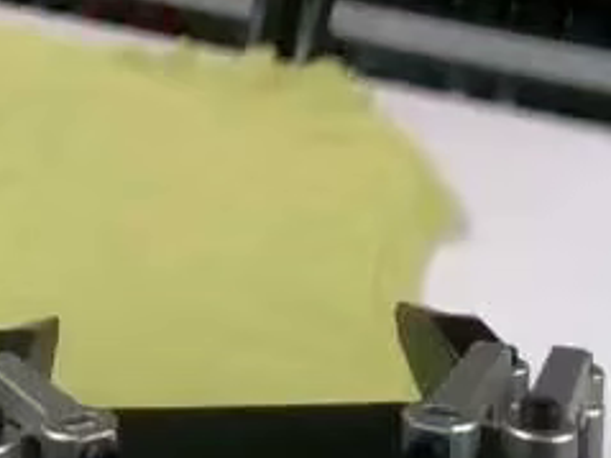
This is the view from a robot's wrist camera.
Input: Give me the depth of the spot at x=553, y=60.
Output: 77.0 centimeters.
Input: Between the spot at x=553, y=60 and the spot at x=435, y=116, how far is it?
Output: 35.8 centimeters.
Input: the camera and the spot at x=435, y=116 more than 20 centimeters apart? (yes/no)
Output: Yes.
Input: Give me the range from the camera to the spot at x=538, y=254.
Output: 36.5 centimeters.
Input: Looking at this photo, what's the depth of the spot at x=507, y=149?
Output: 43.7 centimeters.
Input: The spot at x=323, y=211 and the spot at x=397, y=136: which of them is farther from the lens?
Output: The spot at x=397, y=136.
